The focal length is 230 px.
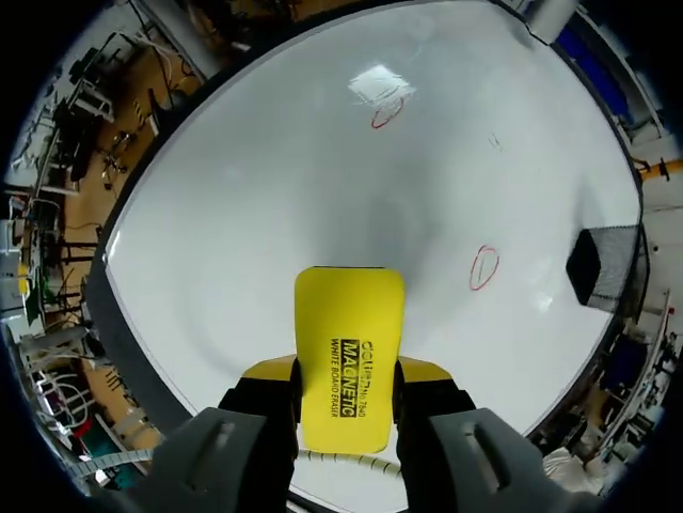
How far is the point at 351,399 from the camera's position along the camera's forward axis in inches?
3.39

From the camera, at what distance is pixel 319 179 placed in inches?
6.44

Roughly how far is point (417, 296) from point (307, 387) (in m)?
0.109

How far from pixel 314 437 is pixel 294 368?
0.043m

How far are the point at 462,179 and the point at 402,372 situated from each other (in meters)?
0.155

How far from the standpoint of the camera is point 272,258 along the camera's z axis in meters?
0.167

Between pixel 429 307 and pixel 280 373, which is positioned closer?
pixel 280 373

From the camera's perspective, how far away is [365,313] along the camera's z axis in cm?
9.0

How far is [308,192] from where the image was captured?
0.164 metres

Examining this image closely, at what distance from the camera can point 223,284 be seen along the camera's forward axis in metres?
0.169

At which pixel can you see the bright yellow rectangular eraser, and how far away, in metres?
(351, 358), 0.088 metres

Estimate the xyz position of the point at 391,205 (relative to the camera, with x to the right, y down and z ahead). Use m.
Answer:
(0.033, -0.042, 0.162)

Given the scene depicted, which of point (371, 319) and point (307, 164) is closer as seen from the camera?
point (371, 319)

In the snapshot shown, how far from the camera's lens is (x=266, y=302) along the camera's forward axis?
0.553ft

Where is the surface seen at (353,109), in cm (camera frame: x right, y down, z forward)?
(0.6, -12.9, 16.0)

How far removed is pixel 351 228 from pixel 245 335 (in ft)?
0.408

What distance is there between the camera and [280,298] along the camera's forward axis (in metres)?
0.168
